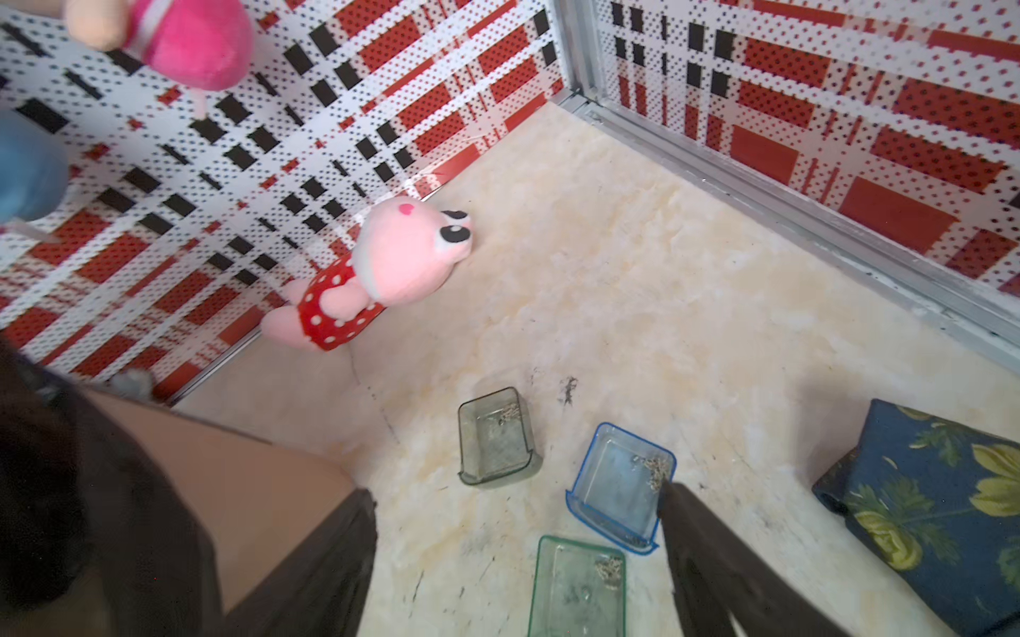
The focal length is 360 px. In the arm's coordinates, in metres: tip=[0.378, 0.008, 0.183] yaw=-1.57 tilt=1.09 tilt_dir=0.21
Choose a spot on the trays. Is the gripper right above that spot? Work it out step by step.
Trays: at (500, 441)
Going straight down, the gripper lands at: (612, 547)
Offset right in the image ≈ -0.076 m
Offset up in the image ≈ 0.066 m
Image right, in the arm's axes = (cos(yaw), sin(yaw)) = (cos(-1.57), sin(-1.57)) = (0.001, -1.000)
Image up, in the arm's axes = (-sin(yaw), cos(yaw)) = (1.000, 0.001)
Move = offset right × image right + offset up × image up = -0.076 × (0.001, -1.000) + 0.066 × (1.000, 0.001) = (0.066, 0.076) m
Goal = tip + move = (0.378, 0.008) + (0.066, 0.076) = (0.444, 0.084) m
Length of the move = √(0.066² + 0.076²) = 0.101 m
Lined up (within 0.02 m)? 0.101 ≥ 0.02, so no
